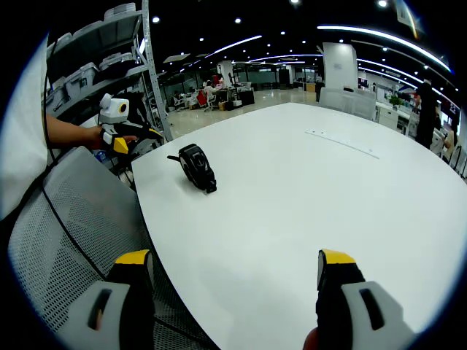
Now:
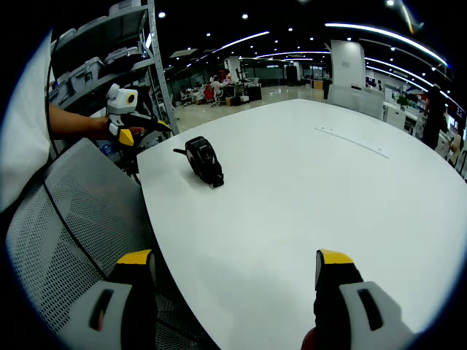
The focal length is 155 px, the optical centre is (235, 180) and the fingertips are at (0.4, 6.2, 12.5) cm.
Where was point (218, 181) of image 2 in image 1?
[211, 187]
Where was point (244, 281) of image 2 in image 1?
[240, 282]
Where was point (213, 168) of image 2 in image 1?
[206, 175]
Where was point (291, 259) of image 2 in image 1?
[287, 261]
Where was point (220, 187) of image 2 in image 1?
[213, 192]
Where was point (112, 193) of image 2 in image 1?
[108, 200]
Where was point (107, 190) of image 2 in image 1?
[104, 197]
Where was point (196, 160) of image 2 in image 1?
[189, 167]
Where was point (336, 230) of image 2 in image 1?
[330, 231]
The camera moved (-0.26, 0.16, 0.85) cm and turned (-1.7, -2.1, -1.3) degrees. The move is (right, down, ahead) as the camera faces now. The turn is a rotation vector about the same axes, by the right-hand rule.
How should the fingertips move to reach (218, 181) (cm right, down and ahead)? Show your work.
Same point in image 1: (211, 187)
Lens distortion: small
Without the rotation = (211, 187) rotated by (1.7, 2.1, 1.3) degrees = (217, 182)
Disparity in x = 217 - 218 = -1 px, too small to triangulate
Depth ~ 30.2 cm
Right of the camera ~ -3.5 cm
Down from the camera ~ 0.0 cm
Offset = (right, down, depth) - fingertips = (-3.5, 0.0, 30.2) - (0.4, 6.2, 12.5) = (-3.9, -6.2, 17.7) cm
Between the fingers? no
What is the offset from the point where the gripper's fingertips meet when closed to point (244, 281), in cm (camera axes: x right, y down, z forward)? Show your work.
Same point in image 1: (240, 282)
Lens distortion: too large to triangulate
Depth ~ 15.8 cm
Right of the camera ~ 1.0 cm
Down from the camera ~ 12.2 cm
Offset = (right, down, depth) - fingertips = (1.0, 12.2, 15.8) - (0.4, 6.2, 12.5) = (0.6, 6.0, 3.3) cm
Between the fingers? no
